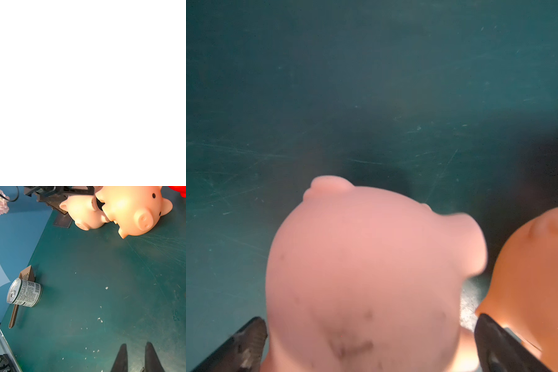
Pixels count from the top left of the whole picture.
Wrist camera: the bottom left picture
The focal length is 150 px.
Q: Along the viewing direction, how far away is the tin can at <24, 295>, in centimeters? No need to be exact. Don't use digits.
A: Fifty-one centimetres
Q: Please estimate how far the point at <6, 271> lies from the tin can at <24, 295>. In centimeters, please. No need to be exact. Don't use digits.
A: Twenty-seven centimetres
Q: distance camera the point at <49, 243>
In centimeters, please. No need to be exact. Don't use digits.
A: Sixty-three centimetres
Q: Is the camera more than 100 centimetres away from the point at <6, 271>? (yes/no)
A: No
